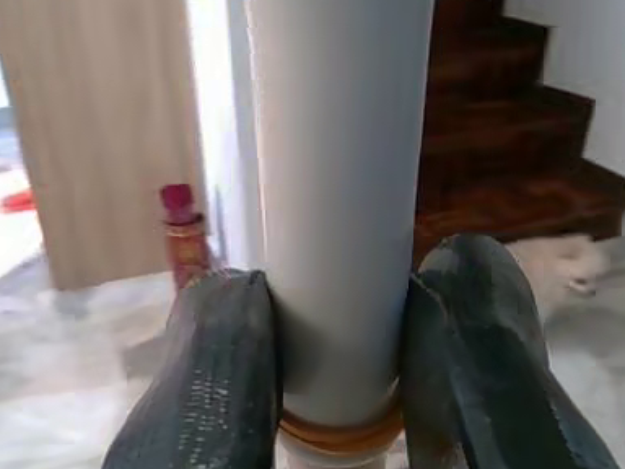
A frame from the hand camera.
Please tell me the depth of point column 210, row 20 as seen from the camera.
124.9 centimetres.
Please tell me the depth of point column 365, row 230 as seen from the camera.
8.0 centimetres.
Please tell me the depth of point column 314, row 285 as seen from the camera.
8.4 centimetres.
Please tell me the depth of point column 414, row 8 as seen from the camera.
7.0 centimetres.
